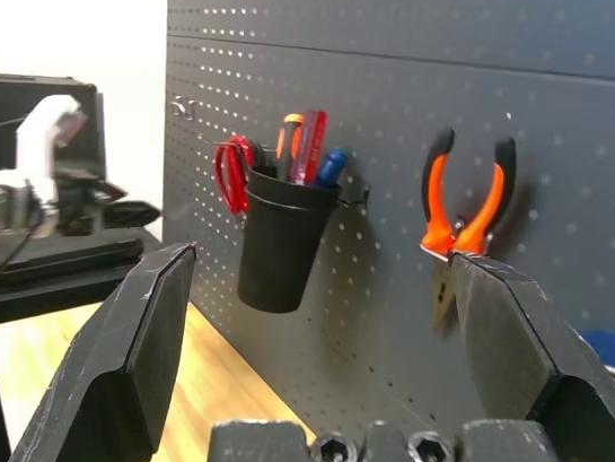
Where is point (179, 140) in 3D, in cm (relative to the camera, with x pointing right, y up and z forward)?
(-20.3, 14.4, 70.3)

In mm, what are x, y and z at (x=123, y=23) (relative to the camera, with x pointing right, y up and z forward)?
(-515, 582, 1232)

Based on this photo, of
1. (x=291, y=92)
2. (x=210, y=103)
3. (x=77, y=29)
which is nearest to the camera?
(x=291, y=92)

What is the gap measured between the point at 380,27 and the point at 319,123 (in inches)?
3.66

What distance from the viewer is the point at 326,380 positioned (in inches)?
19.37

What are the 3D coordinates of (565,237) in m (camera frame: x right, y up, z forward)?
(0.161, -0.004, 0.287)

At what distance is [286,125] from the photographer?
411 mm

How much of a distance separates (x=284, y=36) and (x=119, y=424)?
18.12 inches

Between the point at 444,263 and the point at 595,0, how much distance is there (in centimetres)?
18.0

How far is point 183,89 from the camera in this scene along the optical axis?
0.67 meters

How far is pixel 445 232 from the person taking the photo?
32.0cm

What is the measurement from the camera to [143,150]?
3.905 ft

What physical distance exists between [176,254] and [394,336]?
1.083 feet

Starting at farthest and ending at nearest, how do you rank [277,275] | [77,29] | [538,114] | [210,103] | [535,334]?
[77,29] > [210,103] > [277,275] > [538,114] > [535,334]

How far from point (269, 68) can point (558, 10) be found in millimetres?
300

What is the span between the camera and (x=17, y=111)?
137.6 cm

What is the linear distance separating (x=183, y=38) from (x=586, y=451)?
2.269 ft

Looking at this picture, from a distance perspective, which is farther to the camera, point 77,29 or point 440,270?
point 77,29

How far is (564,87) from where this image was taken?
27.8 centimetres

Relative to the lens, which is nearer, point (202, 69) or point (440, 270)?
point (440, 270)

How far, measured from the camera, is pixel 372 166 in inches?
15.87

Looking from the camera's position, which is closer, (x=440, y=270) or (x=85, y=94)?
(x=440, y=270)

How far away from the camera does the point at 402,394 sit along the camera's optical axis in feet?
1.34
